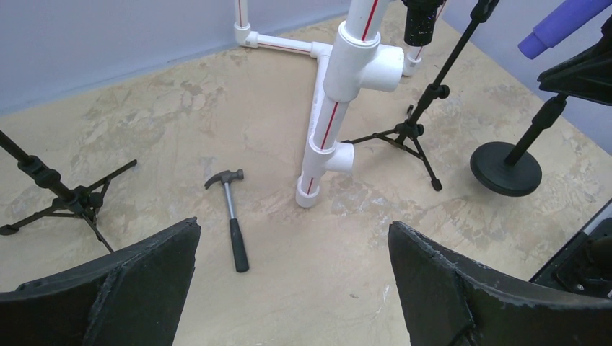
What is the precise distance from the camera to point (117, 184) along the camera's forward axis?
490mm

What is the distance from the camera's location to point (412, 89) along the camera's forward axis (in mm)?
695

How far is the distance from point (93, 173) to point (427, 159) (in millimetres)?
585

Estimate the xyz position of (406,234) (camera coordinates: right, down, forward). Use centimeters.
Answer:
(3.8, 2.3, 12.3)

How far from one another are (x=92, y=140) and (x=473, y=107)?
76.1 cm

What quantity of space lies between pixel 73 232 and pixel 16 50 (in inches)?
12.48

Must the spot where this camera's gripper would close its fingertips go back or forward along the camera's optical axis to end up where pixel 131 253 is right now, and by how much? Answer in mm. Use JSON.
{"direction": "back", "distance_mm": 51}

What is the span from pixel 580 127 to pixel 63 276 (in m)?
0.952

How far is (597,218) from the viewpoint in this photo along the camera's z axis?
0.583 m

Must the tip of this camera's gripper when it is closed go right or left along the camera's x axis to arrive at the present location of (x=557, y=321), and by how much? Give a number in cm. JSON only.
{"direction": "right", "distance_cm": 4.7}

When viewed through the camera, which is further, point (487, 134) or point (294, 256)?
point (487, 134)

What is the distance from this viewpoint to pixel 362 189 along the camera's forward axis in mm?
545

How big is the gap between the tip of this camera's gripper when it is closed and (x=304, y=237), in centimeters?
34.6

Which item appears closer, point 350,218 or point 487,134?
point 350,218

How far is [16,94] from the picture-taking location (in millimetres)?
541

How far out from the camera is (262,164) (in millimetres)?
543

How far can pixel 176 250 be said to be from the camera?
0.121 m

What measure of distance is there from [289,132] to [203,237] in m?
0.243

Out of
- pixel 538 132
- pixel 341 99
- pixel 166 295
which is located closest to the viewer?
pixel 166 295

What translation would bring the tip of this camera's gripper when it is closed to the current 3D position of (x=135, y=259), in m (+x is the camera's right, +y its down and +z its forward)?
(-0.045, 0.001, -0.055)

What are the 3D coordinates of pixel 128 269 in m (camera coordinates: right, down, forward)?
(-0.053, 0.027, 0.088)

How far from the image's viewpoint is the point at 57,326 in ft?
0.209

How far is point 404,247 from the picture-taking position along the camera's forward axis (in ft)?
0.410

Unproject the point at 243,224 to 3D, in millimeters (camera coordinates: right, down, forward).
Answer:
(-105, 76, 484)

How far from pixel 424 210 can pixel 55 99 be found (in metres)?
0.691

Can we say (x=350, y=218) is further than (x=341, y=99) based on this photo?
Yes

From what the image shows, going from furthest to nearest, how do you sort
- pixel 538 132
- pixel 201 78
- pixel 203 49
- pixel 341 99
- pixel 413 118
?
pixel 203 49
pixel 201 78
pixel 413 118
pixel 538 132
pixel 341 99
